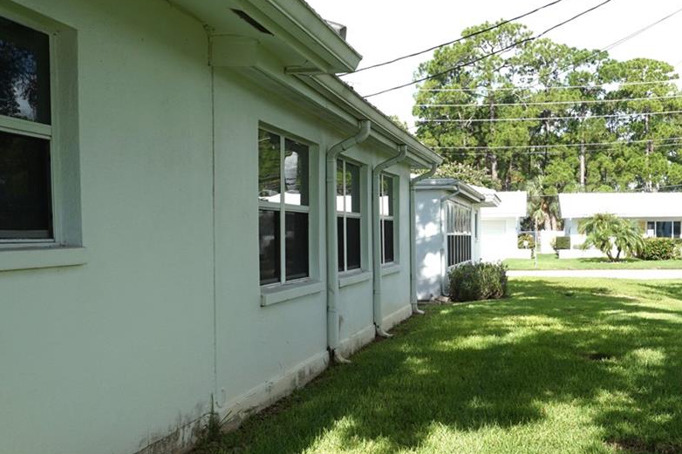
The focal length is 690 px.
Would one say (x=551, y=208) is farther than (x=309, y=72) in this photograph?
Yes

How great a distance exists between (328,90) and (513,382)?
3524 mm

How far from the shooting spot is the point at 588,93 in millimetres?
58535

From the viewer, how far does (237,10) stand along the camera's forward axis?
4935 millimetres

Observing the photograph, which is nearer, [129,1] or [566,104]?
[129,1]

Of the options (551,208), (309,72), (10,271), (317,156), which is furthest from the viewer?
(551,208)

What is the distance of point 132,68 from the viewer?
14.8 ft

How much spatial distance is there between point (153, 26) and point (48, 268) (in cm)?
184

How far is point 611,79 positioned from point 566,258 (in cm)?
2882

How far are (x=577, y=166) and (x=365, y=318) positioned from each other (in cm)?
5198

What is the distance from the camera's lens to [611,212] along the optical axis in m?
40.2

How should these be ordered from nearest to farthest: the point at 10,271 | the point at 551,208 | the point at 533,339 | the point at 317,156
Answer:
the point at 10,271
the point at 317,156
the point at 533,339
the point at 551,208

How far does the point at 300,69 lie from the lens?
6.31 meters

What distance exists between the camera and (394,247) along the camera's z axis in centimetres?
1214

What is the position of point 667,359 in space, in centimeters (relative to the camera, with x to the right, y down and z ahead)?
(403, 163, 786)

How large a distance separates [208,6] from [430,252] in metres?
12.6

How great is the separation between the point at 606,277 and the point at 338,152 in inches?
704

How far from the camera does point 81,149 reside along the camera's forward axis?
3.97 meters

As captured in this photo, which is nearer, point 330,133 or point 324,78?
point 324,78

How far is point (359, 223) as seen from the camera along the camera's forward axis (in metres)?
9.99

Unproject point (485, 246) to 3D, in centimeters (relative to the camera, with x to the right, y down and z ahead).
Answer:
(719, 96, 3317)

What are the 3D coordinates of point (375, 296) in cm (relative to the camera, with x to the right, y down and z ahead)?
(56, 107, 1040)

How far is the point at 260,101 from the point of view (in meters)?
6.44
